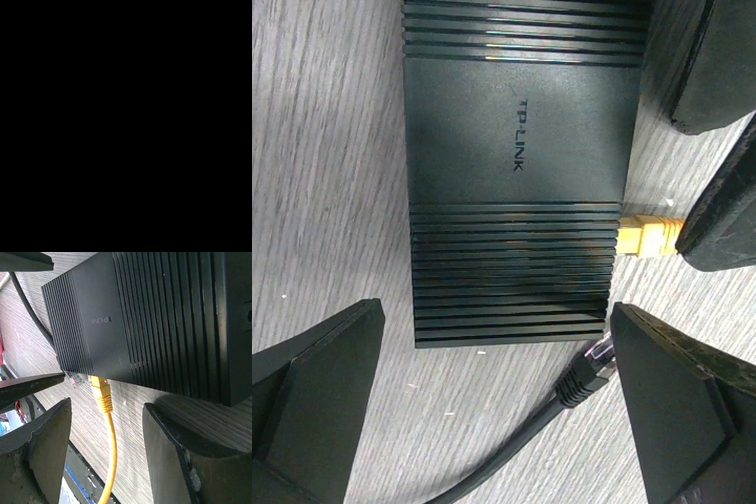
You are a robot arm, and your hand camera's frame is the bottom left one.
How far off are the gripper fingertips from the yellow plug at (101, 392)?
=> 18 mm
